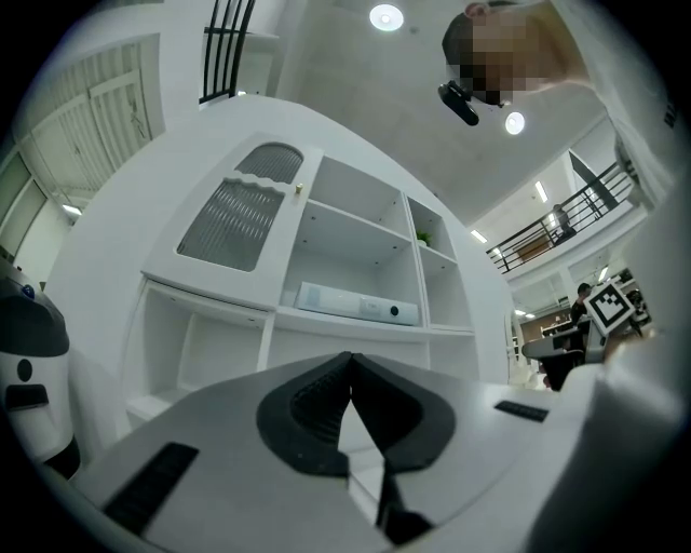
Prompt: Which one is deeper in the image, point (x=423, y=154) or point (x=414, y=292)?
Response: Point (x=423, y=154)

Prompt: Pick the farther one: point (x=422, y=274) or point (x=252, y=305).
Response: Point (x=422, y=274)

Prompt: What's the distance to point (x=404, y=134) from the camera position? Roughly is fine.
Response: 249 cm

